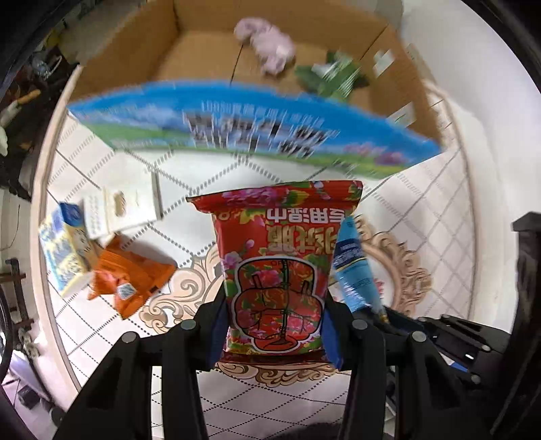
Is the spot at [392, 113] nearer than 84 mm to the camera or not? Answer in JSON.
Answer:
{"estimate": false}
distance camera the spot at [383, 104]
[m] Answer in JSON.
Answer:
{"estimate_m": 0.214}
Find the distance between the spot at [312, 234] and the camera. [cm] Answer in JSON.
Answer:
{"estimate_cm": 9.3}
